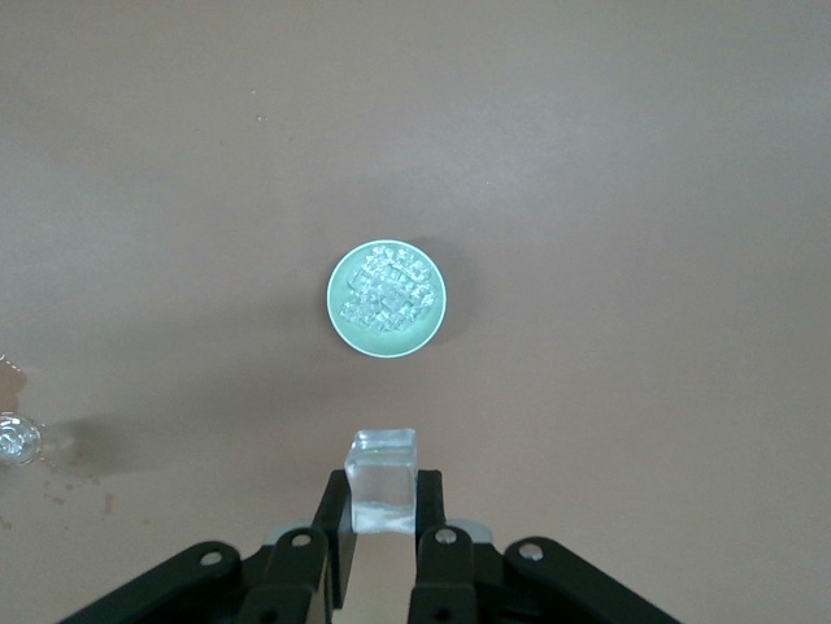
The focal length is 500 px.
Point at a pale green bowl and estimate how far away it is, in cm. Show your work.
Position in the image: (373, 343)
Opposite edges: (327, 299), (446, 299)
Span in the image = 446 - 327 = 119 px
True span ≈ 13.4 cm
Depth = focal length * true span / span in the image = 500 * 13.4 / 119 = 56.3 cm
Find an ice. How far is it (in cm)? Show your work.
Position in the image: (382, 473)
Opposite edges: (381, 430), (381, 531)
Span in the image = 531 - 430 = 101 px
True span ≈ 3.1 cm
Depth = focal length * true span / span in the image = 500 * 3.1 / 101 = 15.3 cm
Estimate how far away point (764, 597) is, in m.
0.703
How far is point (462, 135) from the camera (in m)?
0.582
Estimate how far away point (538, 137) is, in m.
0.584
